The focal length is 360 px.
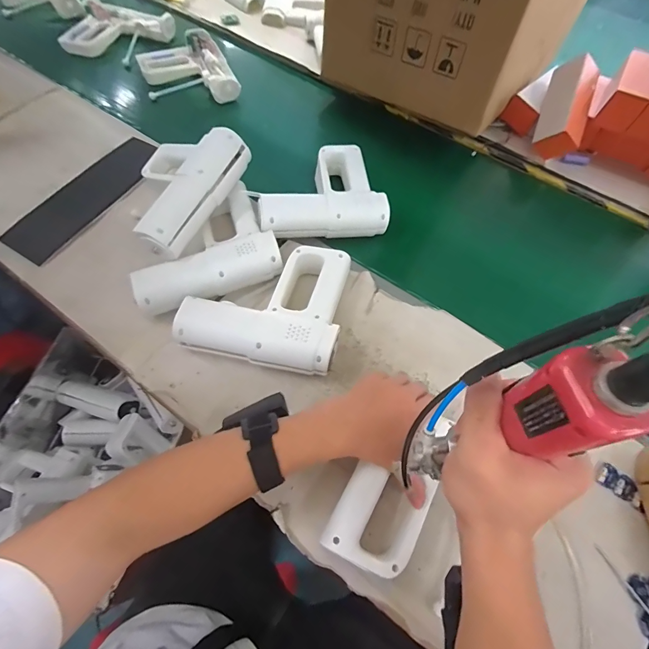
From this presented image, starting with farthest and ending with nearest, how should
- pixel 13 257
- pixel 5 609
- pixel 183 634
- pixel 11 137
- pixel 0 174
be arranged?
pixel 11 137 > pixel 0 174 > pixel 13 257 > pixel 183 634 > pixel 5 609

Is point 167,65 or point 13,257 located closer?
point 13,257

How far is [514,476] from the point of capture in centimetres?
20.3

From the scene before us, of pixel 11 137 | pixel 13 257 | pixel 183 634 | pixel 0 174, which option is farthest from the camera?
pixel 11 137

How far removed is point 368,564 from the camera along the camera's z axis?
358 mm

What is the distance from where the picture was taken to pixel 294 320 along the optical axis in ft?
1.545

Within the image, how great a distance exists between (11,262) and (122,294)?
18.3 centimetres

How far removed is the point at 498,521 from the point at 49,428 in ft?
3.514

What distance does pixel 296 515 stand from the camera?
0.421m

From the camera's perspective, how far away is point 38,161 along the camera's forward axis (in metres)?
0.667

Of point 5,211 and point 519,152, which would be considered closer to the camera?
point 5,211

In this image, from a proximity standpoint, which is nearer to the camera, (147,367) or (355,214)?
(147,367)

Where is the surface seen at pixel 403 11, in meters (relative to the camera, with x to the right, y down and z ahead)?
(0.132, -0.524, 0.611)

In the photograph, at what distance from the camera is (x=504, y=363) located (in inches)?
7.60

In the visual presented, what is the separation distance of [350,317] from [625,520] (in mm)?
404

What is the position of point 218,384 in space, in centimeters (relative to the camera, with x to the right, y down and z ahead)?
(-14.5, 8.2, 49.9)

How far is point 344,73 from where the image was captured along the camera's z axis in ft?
2.464

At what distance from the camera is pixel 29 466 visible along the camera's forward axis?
0.817 m

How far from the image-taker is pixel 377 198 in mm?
603

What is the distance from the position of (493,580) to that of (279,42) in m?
1.179

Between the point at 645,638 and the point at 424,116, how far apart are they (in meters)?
0.825

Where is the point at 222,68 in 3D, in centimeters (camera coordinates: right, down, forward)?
(-22.5, -56.7, 80.8)

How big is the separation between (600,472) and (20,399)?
105.0 cm
